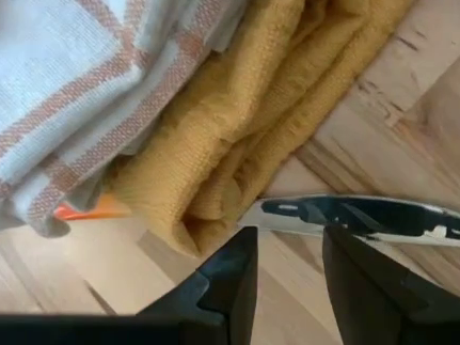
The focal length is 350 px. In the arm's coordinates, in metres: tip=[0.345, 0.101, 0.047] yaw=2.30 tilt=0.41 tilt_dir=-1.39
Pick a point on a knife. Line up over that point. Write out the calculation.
Knife: at (370, 220)
Where the gripper would land: (325, 208)
Gap right in the image ≈ 0.019 m
Gap up in the image ≈ -0.004 m
Image right, in the arm's axes = (cos(yaw), sin(yaw)) = (cos(2.30), sin(2.30)) = (-0.666, 0.746)
Image up, in the arm's axes = (-sin(yaw), cos(yaw)) = (-0.746, -0.666)
Move = gap right · image right + gap up · image up = 0.019 · (-0.666, 0.746) + (-0.004) · (-0.746, -0.666) = (-0.010, 0.017) m
New position = tip + move = (0.345, 0.101) + (-0.010, 0.017) = (0.335, 0.118) m
Length of the move = √((-0.010)² + 0.017²) = 0.01972 m
Lined up before the move (within 0.02 m)? 0.01972 < 0.02, so yes
